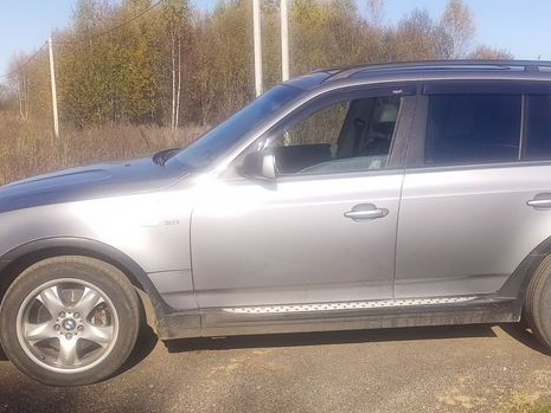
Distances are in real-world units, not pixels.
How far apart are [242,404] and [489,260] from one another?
1772mm

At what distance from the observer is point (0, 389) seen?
172 inches

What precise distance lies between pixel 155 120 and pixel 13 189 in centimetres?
3262

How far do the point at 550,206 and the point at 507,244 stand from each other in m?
0.36

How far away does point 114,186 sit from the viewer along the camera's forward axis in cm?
447

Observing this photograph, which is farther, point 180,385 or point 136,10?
point 136,10

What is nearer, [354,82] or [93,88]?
[354,82]

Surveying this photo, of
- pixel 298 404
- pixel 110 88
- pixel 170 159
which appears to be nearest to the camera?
pixel 298 404

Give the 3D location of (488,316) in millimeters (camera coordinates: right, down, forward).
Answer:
(1370, 707, 4624)

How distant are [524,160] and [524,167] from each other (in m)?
0.06

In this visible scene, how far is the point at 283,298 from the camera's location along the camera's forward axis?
14.6ft

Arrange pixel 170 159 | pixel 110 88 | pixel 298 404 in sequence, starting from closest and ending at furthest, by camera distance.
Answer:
1. pixel 298 404
2. pixel 170 159
3. pixel 110 88

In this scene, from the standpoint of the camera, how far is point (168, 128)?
19.0 m

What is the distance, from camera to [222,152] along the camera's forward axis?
4531 millimetres

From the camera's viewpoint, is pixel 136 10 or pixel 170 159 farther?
pixel 136 10

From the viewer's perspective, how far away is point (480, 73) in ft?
15.8

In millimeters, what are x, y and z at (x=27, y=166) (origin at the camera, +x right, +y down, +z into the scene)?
(-4183, -677, 12651)

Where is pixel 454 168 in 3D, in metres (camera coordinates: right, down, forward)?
(1.11, -0.24, 4.52)

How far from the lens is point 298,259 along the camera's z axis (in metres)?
4.38

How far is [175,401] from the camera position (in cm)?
417

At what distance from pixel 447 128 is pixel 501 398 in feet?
5.57

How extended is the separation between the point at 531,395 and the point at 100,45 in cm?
3608

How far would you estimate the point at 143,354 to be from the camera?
4.92 meters
